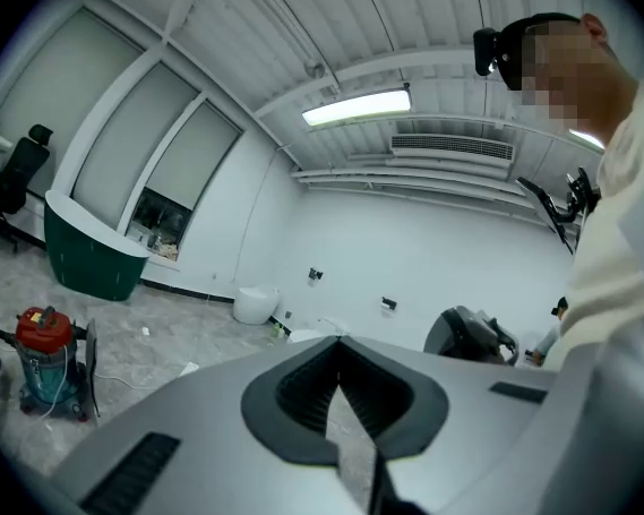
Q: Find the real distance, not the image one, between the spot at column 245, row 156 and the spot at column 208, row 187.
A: About 2 ft.
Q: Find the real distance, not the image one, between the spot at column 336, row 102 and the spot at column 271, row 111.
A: About 4 ft.
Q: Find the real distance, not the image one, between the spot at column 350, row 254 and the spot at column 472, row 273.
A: About 5 ft.
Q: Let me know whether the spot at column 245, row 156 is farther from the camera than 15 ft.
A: No.
